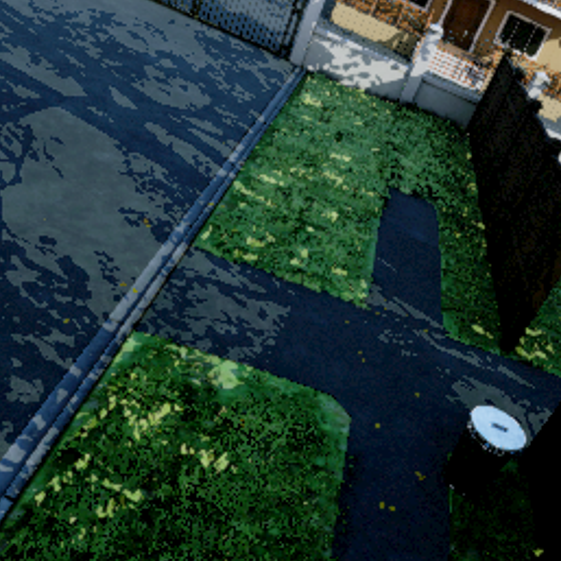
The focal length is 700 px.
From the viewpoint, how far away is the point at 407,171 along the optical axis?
1580 centimetres

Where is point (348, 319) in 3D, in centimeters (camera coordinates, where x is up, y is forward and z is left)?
(-57, 995, -102)

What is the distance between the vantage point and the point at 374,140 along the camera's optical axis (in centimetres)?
1695

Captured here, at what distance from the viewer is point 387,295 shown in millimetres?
10886

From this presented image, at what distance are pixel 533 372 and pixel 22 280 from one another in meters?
7.20

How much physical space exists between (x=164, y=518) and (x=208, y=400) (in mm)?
1662

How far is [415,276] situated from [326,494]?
5.53 meters

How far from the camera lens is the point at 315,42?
20.3 m

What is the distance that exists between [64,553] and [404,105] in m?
17.3

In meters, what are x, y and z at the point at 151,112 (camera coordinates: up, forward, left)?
(3.25, 14.01, 2.40)

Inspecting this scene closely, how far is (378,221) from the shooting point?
13151mm

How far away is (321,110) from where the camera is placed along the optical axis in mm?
17655

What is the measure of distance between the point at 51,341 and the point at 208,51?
41.2 feet

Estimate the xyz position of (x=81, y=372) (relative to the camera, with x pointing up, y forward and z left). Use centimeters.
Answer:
(-98, 768, 206)

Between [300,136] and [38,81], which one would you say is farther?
[300,136]

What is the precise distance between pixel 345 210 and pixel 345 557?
25.0 ft

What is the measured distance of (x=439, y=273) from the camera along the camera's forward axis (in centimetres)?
1216

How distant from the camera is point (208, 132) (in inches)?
559

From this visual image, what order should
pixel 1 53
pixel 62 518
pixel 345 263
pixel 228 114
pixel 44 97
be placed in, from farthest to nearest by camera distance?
pixel 228 114 > pixel 1 53 > pixel 44 97 > pixel 345 263 > pixel 62 518

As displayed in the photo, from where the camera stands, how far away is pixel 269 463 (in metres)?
7.15

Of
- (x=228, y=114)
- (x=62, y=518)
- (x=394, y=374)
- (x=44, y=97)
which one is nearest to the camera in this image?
(x=62, y=518)

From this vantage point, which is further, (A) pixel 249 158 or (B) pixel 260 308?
(A) pixel 249 158

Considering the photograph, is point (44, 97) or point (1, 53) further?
point (1, 53)
